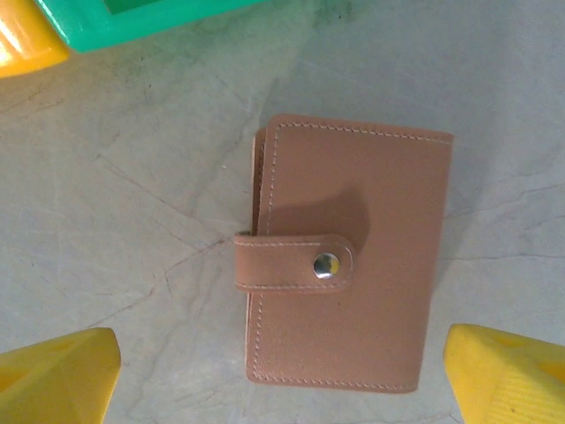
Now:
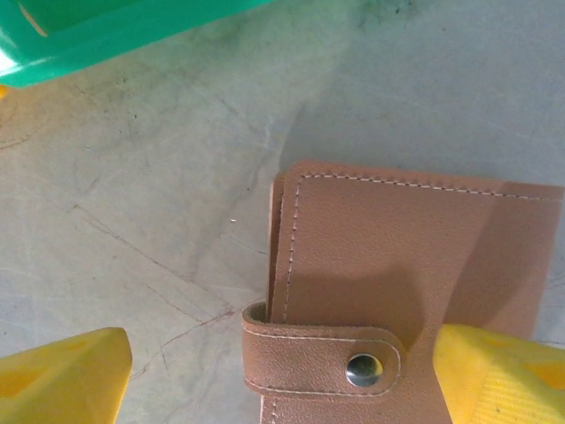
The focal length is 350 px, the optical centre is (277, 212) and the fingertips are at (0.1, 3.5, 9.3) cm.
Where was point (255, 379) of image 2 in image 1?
[245, 281]
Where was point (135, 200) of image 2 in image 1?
[147, 151]
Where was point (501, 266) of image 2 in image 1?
[417, 189]
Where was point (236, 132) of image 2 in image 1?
[226, 100]
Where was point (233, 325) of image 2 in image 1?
[223, 251]
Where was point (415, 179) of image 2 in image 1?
[357, 126]
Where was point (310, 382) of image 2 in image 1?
[287, 279]
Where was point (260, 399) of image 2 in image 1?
[249, 300]
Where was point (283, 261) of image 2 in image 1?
[266, 188]
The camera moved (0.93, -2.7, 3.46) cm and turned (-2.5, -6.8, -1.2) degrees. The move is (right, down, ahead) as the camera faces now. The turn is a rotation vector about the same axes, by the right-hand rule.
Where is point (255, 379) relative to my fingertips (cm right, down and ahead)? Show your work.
Match in image 1: (245, 281)
Lens distortion: small
With the camera's turn undone = (245, 281) rotated by (2.5, 6.8, 1.2) degrees = (285, 265)
Parallax in y = 265 − 379 = -114 px
Pixels from centre = 265 − 212 = 53 px
Depth = (focal length × move down − pixels from centre × move ahead) / parallax = (350 × (-2.7) − 53 × 3.46) / (-114) = (-945 − 183.38) / (-114) = -1128.38 / (-114) = 9.9 cm
Right of the camera = (x − centre x) × depth / focal length = (255 − 277) × 9.9 / 350 = -0.6 cm
Down from the camera = (y − centre y) × depth / focal length = (379 − 212) × 9.9 / 350 = 4.7 cm
From the fingertips = (right, down, depth) − fingertips = (-0.6, 4.7, 9.9) − (0.1, 3.5, 9.3) = (-0.7, 1.2, 0.6) cm
Between the fingers? maybe
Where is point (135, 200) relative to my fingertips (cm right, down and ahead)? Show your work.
Match in image 1: (147, 151)
Lens distortion: small
With the camera's turn undone = (147, 151) rotated by (2.5, 6.8, 1.2) degrees = (193, 135)
Parallax in y = 135 − 200 = -65 px
Pixels from centre = 135 − 212 = -77 px
Depth = (focal length × move down − pixels from centre × move ahead) / parallax = (350 × (-2.7) − (-77) × 3.46) / (-65) = (-945 − (-266.42)) / (-65) = -678.58 / (-65) = 10.4 cm
Right of the camera = (x − centre x) × depth / focal length = (135 − 277) × 10.4 / 350 = -4.2 cm
Down from the camera = (y − centre y) × depth / focal length = (200 − 212) × 10.4 / 350 = -0.4 cm
From the fingertips = (right, down, depth) − fingertips = (-4.2, -0.4, 10.4) − (0.1, 3.5, 9.3) = (-4.3, -3.9, 1.1) cm
Between the fingers? no
